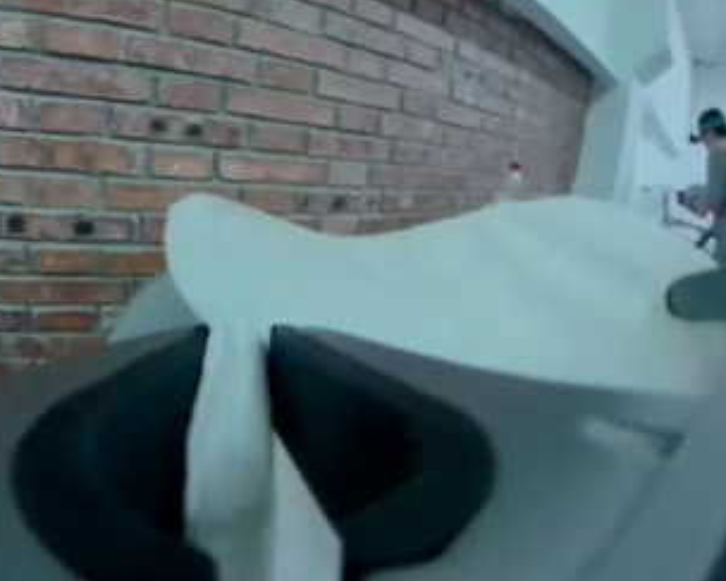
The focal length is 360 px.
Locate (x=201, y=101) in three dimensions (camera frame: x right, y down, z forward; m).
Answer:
(-0.248, -0.294, 0.477)

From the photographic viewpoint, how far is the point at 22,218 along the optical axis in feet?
1.25

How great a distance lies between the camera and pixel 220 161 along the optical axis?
55.2 centimetres

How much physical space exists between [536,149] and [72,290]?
152.5 centimetres

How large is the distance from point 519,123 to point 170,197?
3.792ft

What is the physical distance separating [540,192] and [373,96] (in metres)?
1.08

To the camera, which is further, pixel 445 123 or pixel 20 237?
pixel 445 123

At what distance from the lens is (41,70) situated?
0.965 feet

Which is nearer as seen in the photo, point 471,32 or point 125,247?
point 125,247

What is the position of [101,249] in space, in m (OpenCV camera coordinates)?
(-0.418, -0.039, 0.492)

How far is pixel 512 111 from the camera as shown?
111.3 centimetres

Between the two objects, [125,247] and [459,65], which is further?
[459,65]

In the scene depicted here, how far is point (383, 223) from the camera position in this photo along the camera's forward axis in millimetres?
903

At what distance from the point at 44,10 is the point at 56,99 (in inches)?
5.32

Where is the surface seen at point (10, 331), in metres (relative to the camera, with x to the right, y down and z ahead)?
(-0.576, 0.127, 0.455)

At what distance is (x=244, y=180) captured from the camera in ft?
1.97

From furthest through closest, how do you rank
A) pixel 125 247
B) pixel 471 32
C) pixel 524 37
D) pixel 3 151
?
pixel 524 37
pixel 471 32
pixel 125 247
pixel 3 151

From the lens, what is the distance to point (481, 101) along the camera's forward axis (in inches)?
38.39

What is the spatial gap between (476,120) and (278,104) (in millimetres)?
661

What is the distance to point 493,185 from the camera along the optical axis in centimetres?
119.6

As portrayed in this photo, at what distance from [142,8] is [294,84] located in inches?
12.06

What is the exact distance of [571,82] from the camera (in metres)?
1.40

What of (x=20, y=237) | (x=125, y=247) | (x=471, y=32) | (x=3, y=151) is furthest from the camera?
(x=471, y=32)
